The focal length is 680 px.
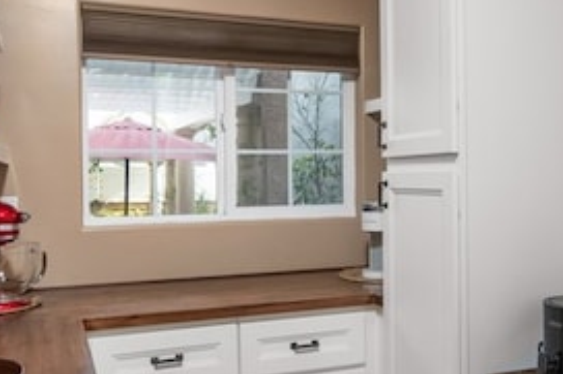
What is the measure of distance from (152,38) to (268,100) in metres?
0.58

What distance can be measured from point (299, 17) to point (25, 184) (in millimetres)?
1334

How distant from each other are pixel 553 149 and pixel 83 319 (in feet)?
5.04

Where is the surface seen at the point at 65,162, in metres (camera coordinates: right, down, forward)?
(-0.84, -0.09, 2.73)

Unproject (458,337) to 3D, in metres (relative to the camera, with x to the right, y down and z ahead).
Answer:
(0.52, 0.44, 1.94)

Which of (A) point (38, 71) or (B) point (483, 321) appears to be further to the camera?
(A) point (38, 71)

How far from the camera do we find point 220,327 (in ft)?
7.46

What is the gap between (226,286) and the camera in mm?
2708

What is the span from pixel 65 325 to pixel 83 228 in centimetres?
77

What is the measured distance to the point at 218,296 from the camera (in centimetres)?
245

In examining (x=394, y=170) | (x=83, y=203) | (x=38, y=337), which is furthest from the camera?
(x=83, y=203)

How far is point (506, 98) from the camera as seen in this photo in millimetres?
1975

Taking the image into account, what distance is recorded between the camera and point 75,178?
2740 mm

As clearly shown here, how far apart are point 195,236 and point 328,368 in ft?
2.81

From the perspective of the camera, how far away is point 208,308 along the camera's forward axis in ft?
7.38

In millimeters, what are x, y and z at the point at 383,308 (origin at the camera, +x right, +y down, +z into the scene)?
(370, 437, 2383)

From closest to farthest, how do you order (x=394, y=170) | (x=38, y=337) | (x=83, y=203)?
(x=38, y=337)
(x=394, y=170)
(x=83, y=203)

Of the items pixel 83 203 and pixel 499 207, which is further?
pixel 83 203

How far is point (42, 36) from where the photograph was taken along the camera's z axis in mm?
2712

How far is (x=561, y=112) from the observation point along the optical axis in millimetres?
2033

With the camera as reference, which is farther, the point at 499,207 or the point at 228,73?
the point at 228,73

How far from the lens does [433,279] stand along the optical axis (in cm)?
206

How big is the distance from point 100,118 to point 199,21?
1.92ft
